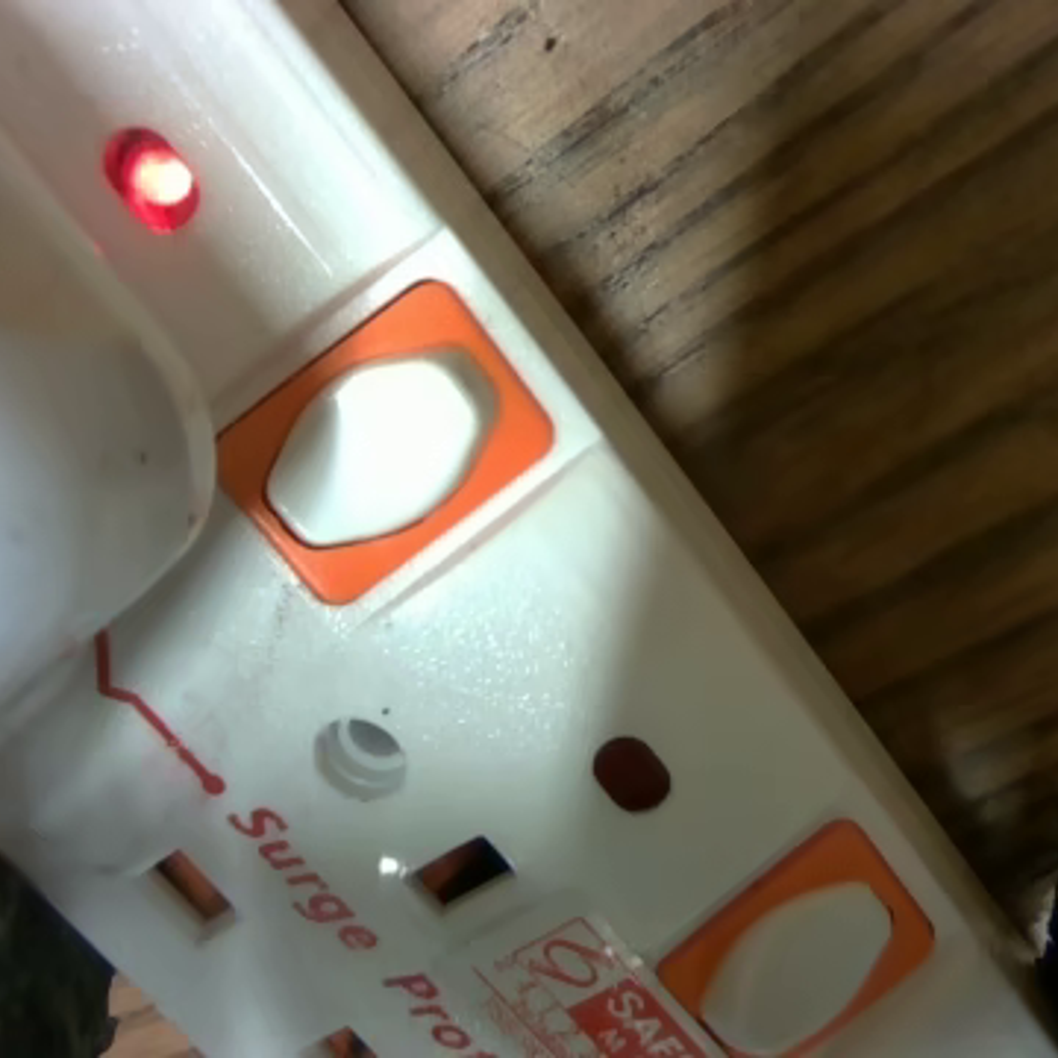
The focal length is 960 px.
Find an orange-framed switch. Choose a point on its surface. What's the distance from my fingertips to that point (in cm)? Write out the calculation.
Where the fingertips would meet: at (601, 874), depth ≈ 9.5 cm
Orange-framed switch: at (386, 442), depth ≈ 6.9 cm
Forward = object depth - fingertip depth = 6.9 - 9.5 = -2.6 cm
Right of the fingertips ≈ -1.6 cm
Down from the fingertips ≈ -4.1 cm
Straight-line distance = sqrt(forward^2 + right^2 + down^2) = sqrt((-2.6)^2 + (-1.6)^2 + (-4.1)^2) = 5.1 cm
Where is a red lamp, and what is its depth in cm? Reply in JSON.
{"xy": [151, 180], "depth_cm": 6.4}
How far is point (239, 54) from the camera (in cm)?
6.4
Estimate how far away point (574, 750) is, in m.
0.075
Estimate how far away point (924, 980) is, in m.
0.083
